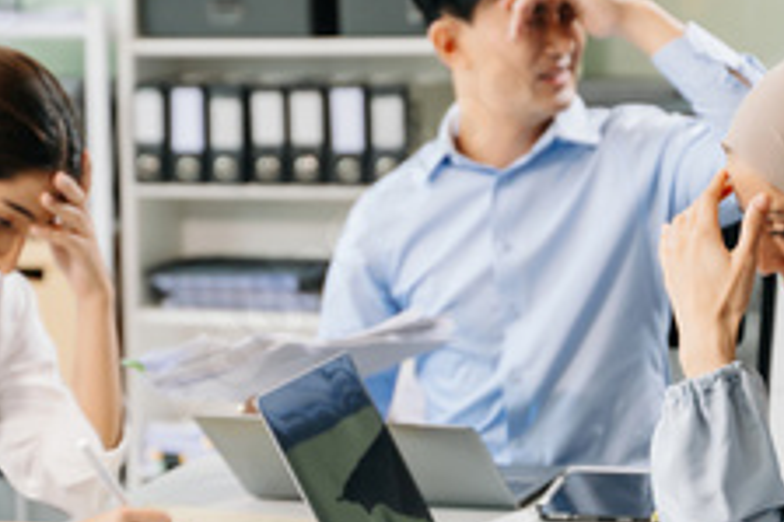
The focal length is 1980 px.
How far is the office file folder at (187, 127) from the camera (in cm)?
447.3
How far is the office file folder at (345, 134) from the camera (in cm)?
438.7
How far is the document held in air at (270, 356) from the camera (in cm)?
237.9
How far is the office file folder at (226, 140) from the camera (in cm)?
444.9
